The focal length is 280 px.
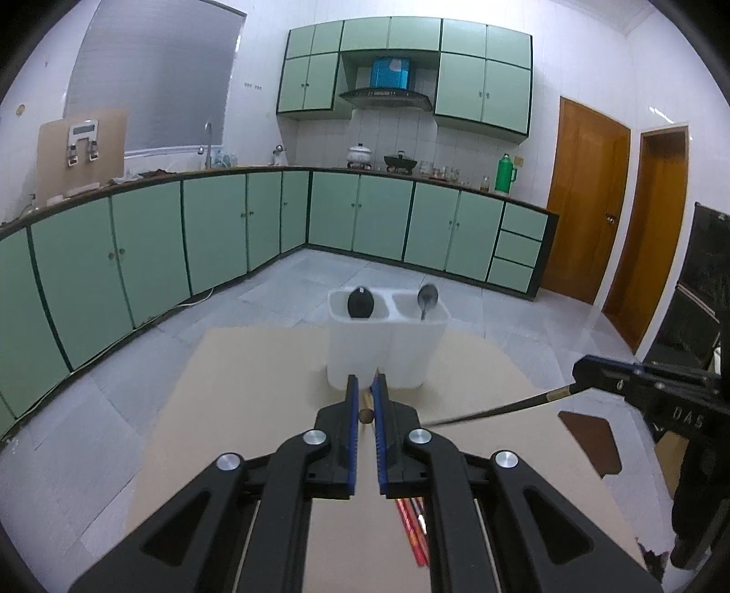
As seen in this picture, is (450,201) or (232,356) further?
(450,201)

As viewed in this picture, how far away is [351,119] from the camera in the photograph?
2424mm

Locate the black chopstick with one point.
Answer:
[502,408]

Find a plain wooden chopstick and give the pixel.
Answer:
(365, 415)

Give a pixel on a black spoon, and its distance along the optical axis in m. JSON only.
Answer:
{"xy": [360, 303], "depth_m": 0.366}

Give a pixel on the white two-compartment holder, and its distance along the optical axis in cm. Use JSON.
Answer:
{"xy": [385, 346], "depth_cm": 34.7}

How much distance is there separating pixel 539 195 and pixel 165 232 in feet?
9.802

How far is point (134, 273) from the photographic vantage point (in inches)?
40.34

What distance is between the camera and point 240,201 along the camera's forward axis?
1.596 m

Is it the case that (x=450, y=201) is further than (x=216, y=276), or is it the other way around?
(x=450, y=201)

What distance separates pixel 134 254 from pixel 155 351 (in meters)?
0.489

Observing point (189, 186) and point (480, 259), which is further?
point (480, 259)

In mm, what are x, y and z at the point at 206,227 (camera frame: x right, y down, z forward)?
(-926, -486, 1403)

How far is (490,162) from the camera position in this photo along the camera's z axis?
7.177ft

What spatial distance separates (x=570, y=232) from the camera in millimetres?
2165

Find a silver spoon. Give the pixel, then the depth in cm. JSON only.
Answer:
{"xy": [427, 298], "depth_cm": 37.8}

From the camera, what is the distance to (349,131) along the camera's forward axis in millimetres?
2488

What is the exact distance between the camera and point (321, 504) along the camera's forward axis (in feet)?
0.745

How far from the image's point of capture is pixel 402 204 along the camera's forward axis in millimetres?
2168

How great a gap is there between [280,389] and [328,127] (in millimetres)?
3018

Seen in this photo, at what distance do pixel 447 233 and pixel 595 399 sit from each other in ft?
5.384

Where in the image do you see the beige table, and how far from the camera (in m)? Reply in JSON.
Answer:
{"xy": [256, 410], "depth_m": 0.322}

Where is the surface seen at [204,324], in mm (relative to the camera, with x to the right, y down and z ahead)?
(-860, 77, 1327)
